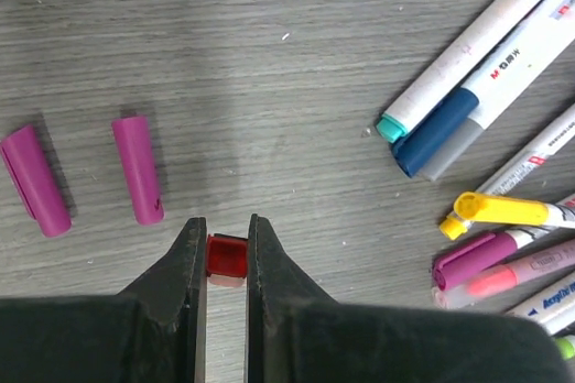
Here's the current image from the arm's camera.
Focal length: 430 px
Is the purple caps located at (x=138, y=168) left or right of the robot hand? left
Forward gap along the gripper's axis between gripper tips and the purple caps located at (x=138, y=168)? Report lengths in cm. approx. 2.0cm
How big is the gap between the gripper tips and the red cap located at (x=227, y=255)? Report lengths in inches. approx. 0.5in
